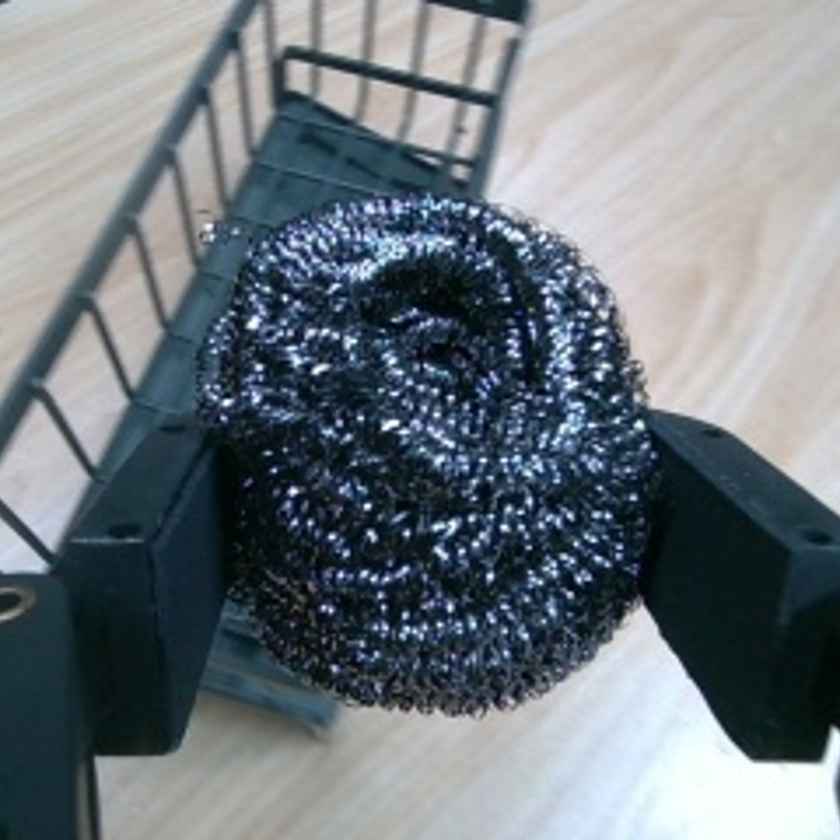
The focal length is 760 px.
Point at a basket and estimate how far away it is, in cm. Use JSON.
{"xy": [292, 145], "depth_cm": 29.1}
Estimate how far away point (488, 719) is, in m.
0.242
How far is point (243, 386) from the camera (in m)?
0.087
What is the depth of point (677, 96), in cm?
38.6
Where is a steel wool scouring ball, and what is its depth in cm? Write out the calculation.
Location: (421, 383)
Edge pixels: (385, 200), (481, 712)
Size in pixels = sqrt((481 - 385)^2 + (712 - 200)^2) = 521 px
Real size ≈ 6.2 cm
Distance = focal length * real size / size in pixels = 760 * 6.2 / 521 = 9.0 cm
